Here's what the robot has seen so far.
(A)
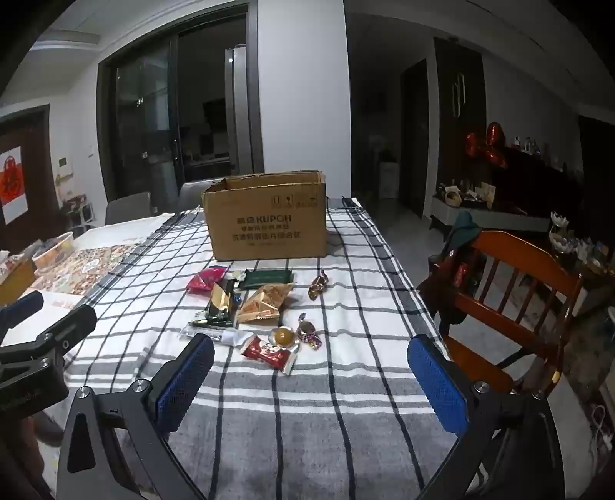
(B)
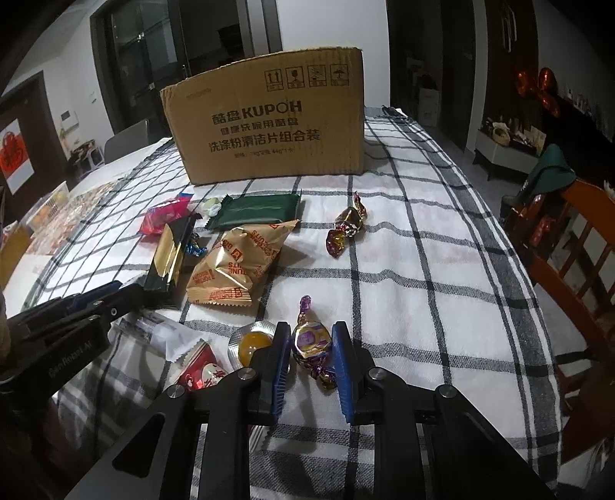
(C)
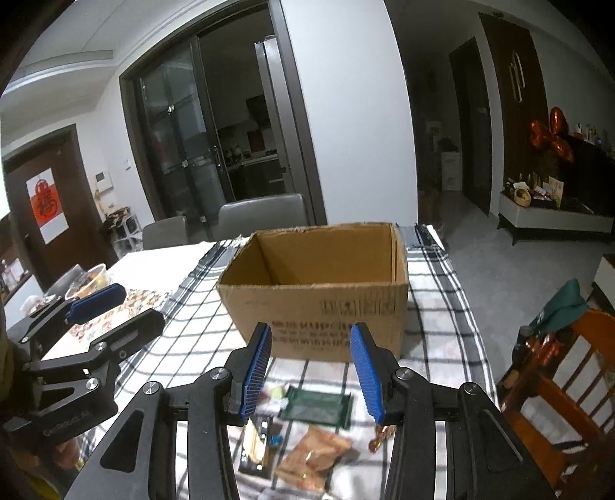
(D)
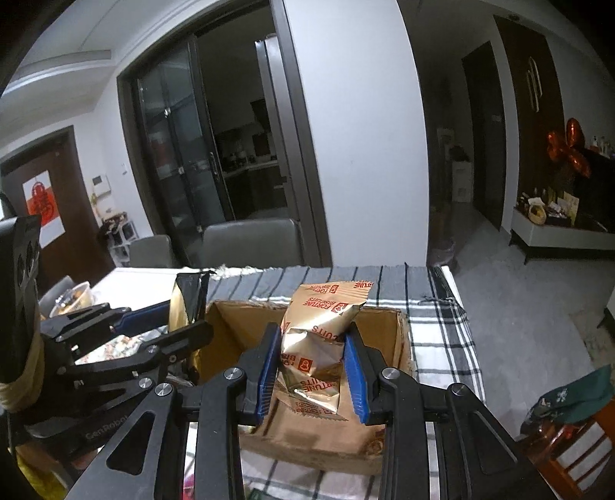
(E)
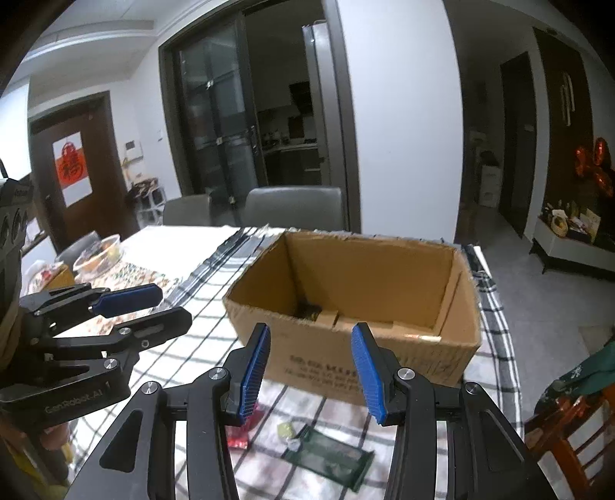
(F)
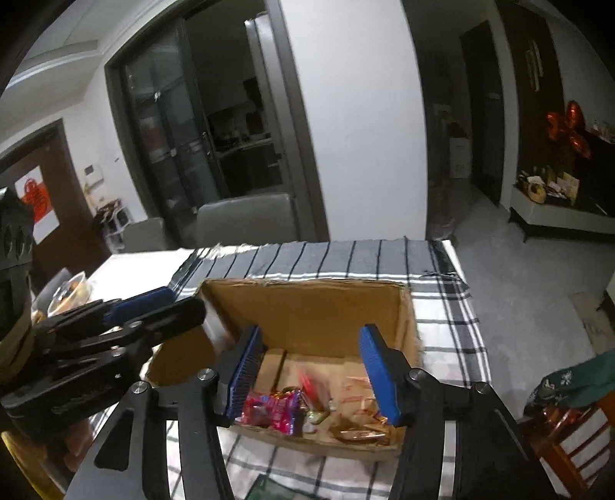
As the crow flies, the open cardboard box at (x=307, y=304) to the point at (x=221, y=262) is 16.5 in.
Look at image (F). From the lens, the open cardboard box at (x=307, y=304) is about 9.9 in away.
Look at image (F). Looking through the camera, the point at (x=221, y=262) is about 23.6 in away.
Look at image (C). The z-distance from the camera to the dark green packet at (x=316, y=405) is 10.4 in.
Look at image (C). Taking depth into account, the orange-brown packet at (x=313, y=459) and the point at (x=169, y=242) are 40.3 in apart.
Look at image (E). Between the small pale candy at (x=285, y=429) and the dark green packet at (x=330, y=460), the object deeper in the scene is the small pale candy.
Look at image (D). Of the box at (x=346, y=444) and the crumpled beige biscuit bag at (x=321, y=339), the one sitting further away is the box.
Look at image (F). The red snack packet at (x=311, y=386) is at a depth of 10.8 in.
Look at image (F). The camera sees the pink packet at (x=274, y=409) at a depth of 9.5 in.
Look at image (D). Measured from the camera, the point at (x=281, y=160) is 58.4 in away.
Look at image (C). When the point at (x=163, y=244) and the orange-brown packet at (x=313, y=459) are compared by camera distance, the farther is the point at (x=163, y=244).
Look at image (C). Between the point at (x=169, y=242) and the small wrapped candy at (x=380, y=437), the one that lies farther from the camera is the point at (x=169, y=242).
